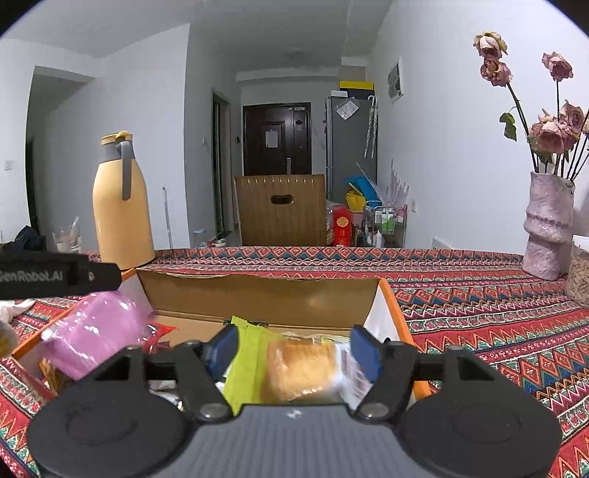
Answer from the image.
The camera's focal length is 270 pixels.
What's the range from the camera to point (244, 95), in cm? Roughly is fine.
409 cm.
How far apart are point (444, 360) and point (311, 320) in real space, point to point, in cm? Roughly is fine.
25 cm.
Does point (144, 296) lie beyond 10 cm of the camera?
Yep.
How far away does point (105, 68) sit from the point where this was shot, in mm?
2021 mm.
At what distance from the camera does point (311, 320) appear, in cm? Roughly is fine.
32 cm.
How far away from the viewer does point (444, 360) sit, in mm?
77 mm.
